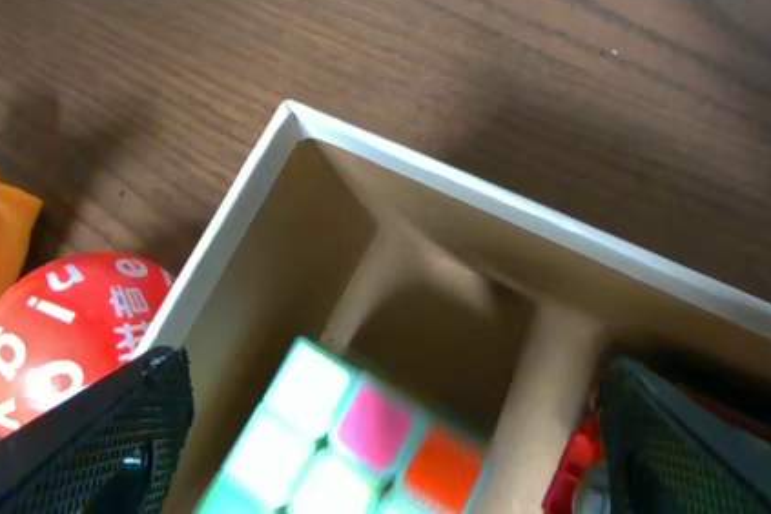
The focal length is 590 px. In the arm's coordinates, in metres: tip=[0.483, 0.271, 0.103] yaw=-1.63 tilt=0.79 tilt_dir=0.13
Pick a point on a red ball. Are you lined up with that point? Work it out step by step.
Red ball: at (64, 325)
Going straight down, the gripper lands at: (428, 400)
Gap right in the image ~ -0.098 m
Gap up in the image ~ 0.018 m
Image right, in the arm's axes = (cos(yaw), sin(yaw)) = (cos(-1.63), sin(-1.63)) = (-0.059, -0.998)
Image up, in the arm's axes = (-sin(yaw), cos(yaw)) = (0.998, -0.059)
Move = gap right * image right + gap up * image up = -0.098 * (-0.059, -0.998) + 0.018 * (0.998, -0.059) = (0.024, 0.097) m
New position = tip + move = (0.483, 0.271) + (0.024, 0.097) = (0.507, 0.368) m
Length of the move = sqrt(0.024**2 + 0.097**2) = 0.100 m
Lined up (within 0.02 m)? 0.100 >= 0.02, so no
